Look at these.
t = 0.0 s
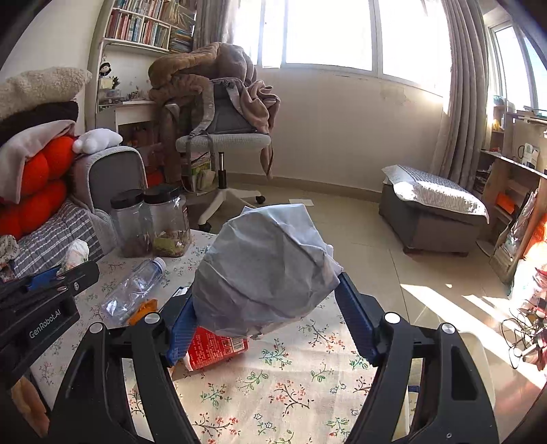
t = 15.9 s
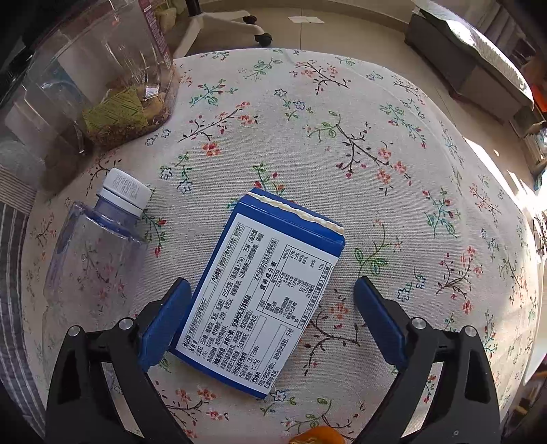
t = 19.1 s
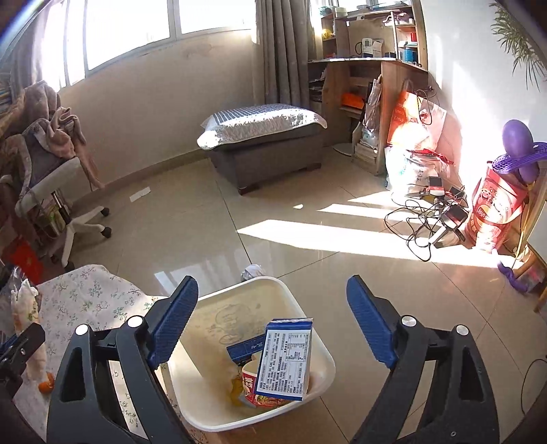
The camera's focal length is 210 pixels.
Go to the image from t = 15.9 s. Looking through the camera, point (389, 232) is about 11.6 centimeters away.
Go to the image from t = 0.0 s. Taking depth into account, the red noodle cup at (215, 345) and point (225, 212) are 112.8 centimeters apart.
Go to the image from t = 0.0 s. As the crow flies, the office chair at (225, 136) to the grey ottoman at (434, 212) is 110.1 centimeters.
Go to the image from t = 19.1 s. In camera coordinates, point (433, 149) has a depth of 83.2 centimeters.
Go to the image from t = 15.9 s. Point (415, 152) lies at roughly 13.3 centimeters from the camera.
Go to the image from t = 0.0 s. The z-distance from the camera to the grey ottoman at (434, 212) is 84.3 centimeters.
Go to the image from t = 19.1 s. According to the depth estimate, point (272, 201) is 101.9 centimeters from the camera.
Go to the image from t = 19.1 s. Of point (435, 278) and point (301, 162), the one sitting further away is point (301, 162).
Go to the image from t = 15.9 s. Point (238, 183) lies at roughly 12.6 centimeters from the camera.
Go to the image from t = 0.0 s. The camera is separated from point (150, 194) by 41.1 centimeters.
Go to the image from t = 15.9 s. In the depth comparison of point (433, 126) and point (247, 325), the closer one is point (247, 325).
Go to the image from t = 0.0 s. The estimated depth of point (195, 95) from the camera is 96.5 centimeters.
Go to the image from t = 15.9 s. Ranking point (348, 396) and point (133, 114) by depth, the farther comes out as point (133, 114).
